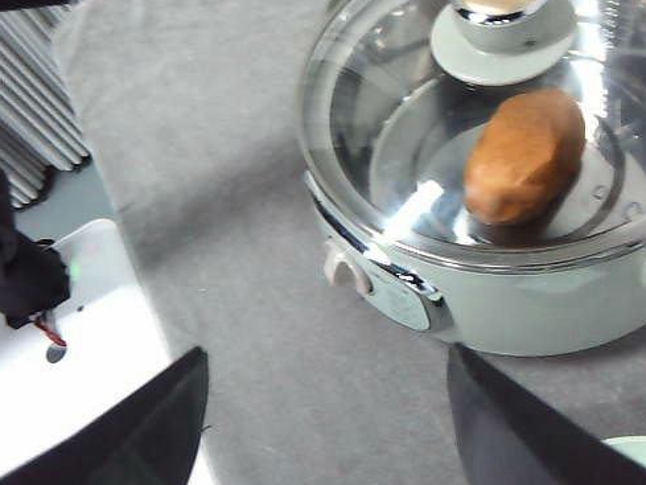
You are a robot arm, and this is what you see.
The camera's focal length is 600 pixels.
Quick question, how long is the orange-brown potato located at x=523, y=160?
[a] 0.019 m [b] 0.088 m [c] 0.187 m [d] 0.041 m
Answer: b
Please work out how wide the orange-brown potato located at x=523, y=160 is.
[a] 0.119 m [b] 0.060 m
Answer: b
